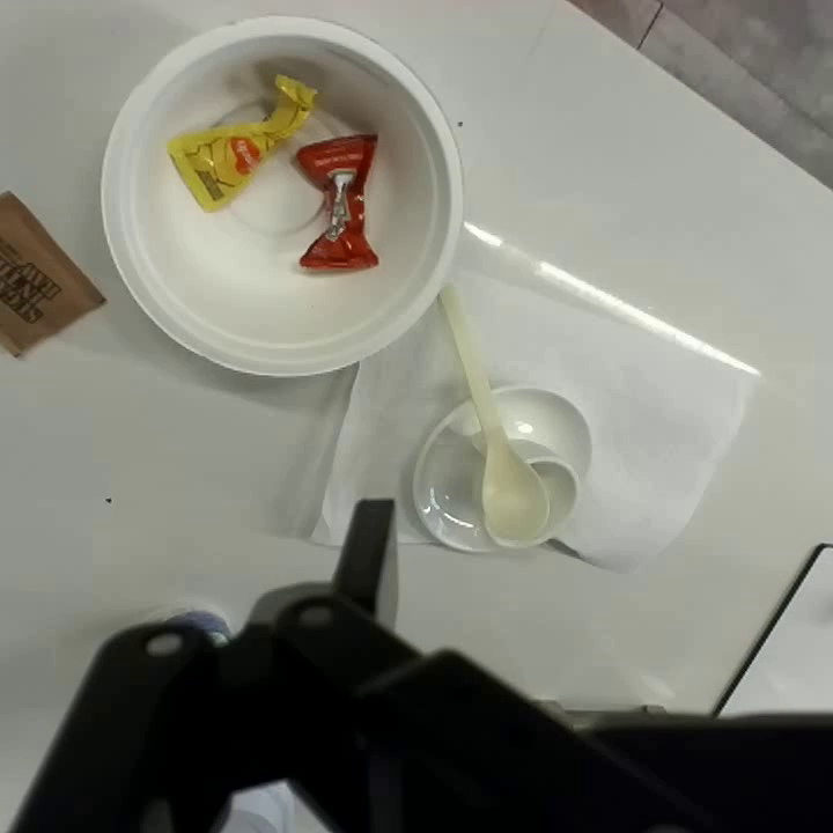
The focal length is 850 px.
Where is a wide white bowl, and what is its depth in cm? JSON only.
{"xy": [221, 308], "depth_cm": 39.3}
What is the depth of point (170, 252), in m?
0.37
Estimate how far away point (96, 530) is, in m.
0.46
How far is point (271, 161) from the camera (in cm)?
39.7
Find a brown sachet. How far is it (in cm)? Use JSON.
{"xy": [9, 273], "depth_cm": 38.4}
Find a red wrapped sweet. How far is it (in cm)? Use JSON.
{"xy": [341, 208], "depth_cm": 41.1}
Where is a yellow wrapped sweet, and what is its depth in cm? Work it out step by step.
Pixel: (227, 155)
Edges: (184, 181), (315, 102)
Size in the image = √((315 - 184)² + (181 - 102)²) = 153 px
Actual size ≈ 6.8 cm
Depth = focal length × actual size / size in the image = 850 × 6.8 / 153 = 37.8 cm
